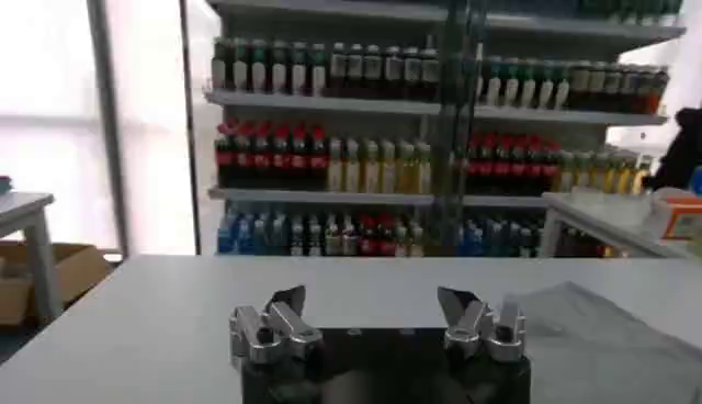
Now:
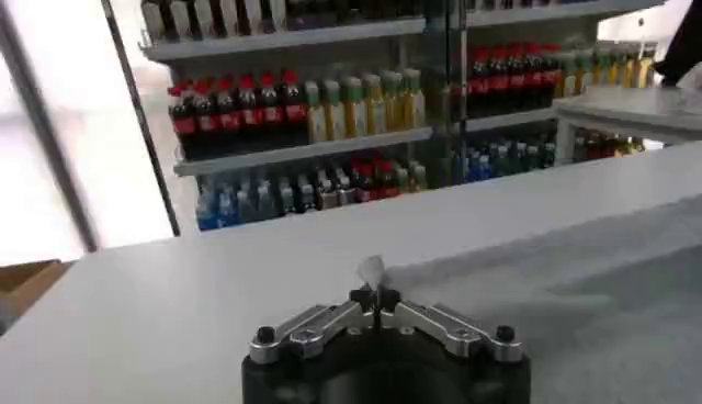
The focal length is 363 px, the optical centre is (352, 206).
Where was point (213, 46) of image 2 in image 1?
[260, 99]
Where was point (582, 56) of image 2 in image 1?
[581, 158]
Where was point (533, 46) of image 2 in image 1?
[539, 141]
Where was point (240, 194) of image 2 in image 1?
[258, 223]
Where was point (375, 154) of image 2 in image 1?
[382, 210]
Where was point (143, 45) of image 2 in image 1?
[205, 89]
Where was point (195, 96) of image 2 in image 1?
[238, 135]
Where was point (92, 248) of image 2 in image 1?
[123, 242]
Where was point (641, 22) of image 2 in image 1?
[643, 135]
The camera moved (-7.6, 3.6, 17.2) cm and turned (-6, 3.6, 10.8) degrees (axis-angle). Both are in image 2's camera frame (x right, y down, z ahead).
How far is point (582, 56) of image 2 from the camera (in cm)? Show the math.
In image 1: (581, 158)
Lens distortion: small
Without the rotation = (581, 158) rotated by (6, -3.6, -10.8) degrees = (539, 81)
Disparity in x = 539 - 582 = -43 px
Pixels from centre = 539 - 352 = 187 px
Depth = (focal length * move right - pixels from centre * move ahead) / disparity = (363 * (-7.6) - 187 * 17.2) / (-43) = (-2758.8 - 3216.4) / (-43) = -5975.2 / (-43) = 139.0 cm
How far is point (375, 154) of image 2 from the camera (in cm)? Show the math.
In image 1: (382, 210)
Lens distortion: small
Without the rotation = (382, 210) rotated by (6, -3.6, -10.8) degrees = (356, 169)
Disparity in x = 356 - 375 = -19 px
Pixels from centre = 356 - 352 = 4 px
Depth = (focal length * move right - pixels from centre * move ahead) / disparity = (363 * (-7.6) - 4 * 17.2) / (-19) = (-2758.8 - 68.8) / (-19) = -2827.6 / (-19) = 148.8 cm
